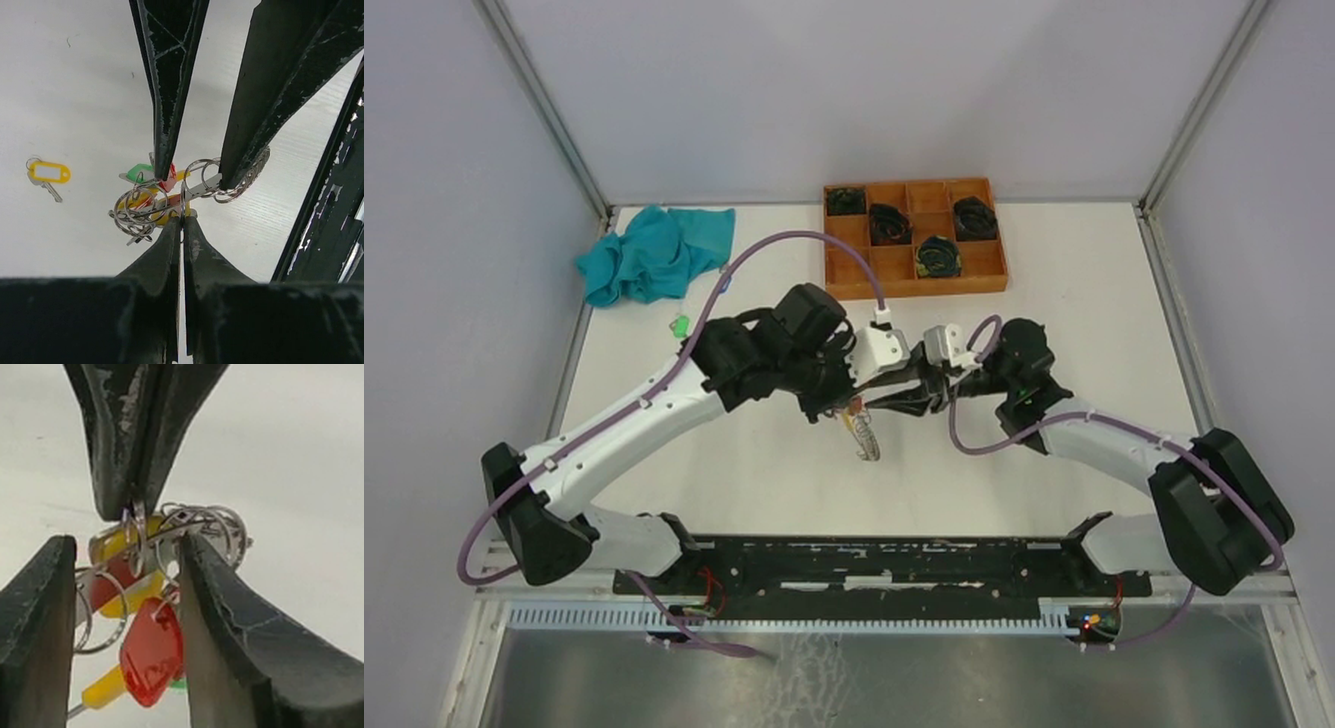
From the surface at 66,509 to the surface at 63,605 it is 31.9 centimetres.
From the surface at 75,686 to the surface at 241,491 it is 18.2 centimetres.
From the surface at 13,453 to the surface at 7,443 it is 1.0 centimetres.
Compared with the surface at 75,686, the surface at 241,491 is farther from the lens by 10.9 centimetres.
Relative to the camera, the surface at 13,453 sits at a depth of 44.3 centimetres.
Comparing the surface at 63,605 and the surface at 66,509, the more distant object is the surface at 66,509.
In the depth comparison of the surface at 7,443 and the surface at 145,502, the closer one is the surface at 145,502.
